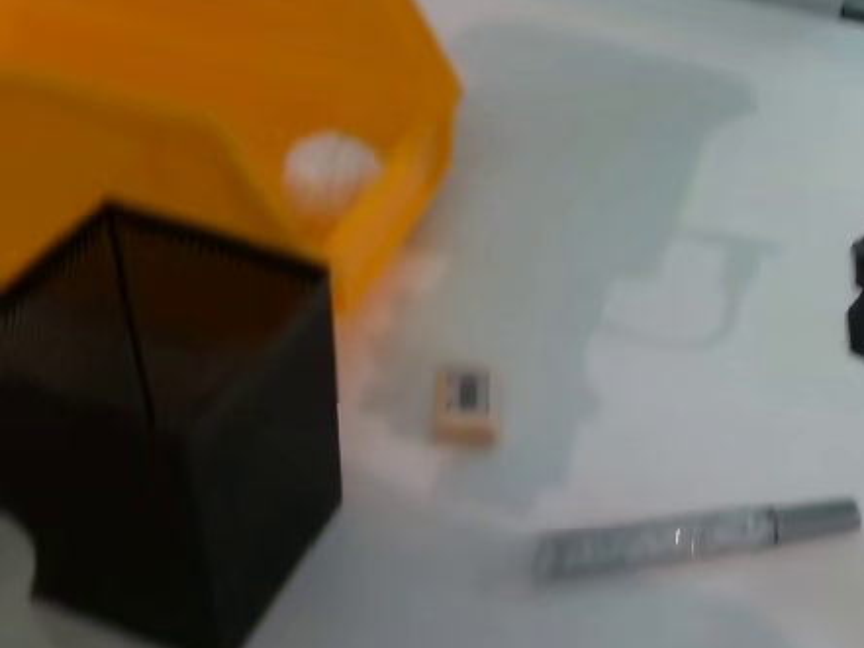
the eraser at (465, 412) width (real) - 0.9 inches
nearest pick (the yellow bin, the eraser at (465, 412)) - the eraser
